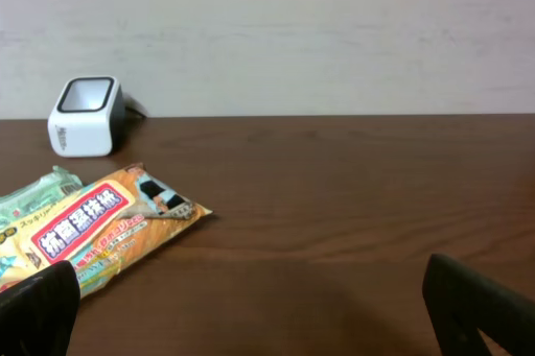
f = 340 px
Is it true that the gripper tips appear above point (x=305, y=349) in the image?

Yes.

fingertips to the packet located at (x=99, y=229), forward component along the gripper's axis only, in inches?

6.9 inches.

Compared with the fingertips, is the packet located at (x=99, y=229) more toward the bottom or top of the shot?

Top.

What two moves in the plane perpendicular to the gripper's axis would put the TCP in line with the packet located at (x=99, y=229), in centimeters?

12.9 centimeters to the left, 10.3 centimeters down.

